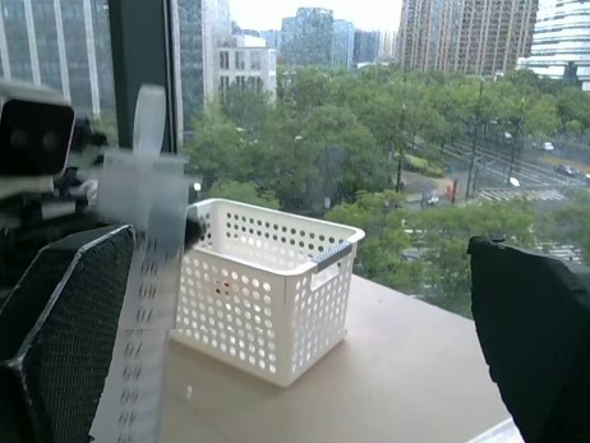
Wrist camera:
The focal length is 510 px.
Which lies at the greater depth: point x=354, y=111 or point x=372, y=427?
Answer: point x=354, y=111
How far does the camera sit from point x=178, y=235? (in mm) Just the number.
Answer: 203
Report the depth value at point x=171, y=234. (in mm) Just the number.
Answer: 201
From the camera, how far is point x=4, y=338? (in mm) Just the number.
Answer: 58
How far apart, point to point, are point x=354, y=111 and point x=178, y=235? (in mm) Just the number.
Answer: 859
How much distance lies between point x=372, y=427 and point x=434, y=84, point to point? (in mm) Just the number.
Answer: 678
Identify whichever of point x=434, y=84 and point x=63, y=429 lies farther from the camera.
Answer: point x=434, y=84
